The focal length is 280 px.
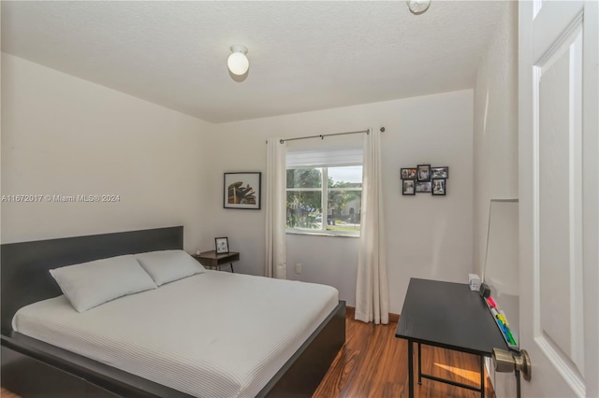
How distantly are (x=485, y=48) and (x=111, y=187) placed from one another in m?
3.59

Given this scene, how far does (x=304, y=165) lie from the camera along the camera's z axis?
3.74 metres

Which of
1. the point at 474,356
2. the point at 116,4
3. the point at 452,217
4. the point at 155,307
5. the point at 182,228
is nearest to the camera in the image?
the point at 116,4

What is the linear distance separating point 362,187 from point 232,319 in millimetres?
2067

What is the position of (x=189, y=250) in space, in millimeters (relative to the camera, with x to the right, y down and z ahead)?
(-1537, 726, 3914)

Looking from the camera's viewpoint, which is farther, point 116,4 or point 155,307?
point 155,307

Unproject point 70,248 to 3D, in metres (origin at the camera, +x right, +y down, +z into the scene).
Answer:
(-2.03, 0.44, 2.48)

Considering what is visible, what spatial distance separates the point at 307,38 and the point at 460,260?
8.48ft

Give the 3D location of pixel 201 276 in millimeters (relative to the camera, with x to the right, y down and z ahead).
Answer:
(-1045, 825, 2992)

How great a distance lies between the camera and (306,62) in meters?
2.30

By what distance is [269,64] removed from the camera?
237 cm

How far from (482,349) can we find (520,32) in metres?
1.21

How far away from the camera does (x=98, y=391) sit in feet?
4.96

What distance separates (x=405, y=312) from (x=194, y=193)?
327 cm

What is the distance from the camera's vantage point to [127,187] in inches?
121

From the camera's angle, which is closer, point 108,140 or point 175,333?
point 175,333

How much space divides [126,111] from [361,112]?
2.66 meters

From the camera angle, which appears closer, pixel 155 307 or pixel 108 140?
pixel 155 307

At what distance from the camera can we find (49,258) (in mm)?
2342

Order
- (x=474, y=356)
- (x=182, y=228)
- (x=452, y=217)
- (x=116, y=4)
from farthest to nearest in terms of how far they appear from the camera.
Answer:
(x=182, y=228) > (x=452, y=217) > (x=474, y=356) > (x=116, y=4)

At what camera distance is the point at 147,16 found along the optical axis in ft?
5.71

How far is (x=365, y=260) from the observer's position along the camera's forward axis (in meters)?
3.21

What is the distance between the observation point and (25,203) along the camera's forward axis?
7.52 feet
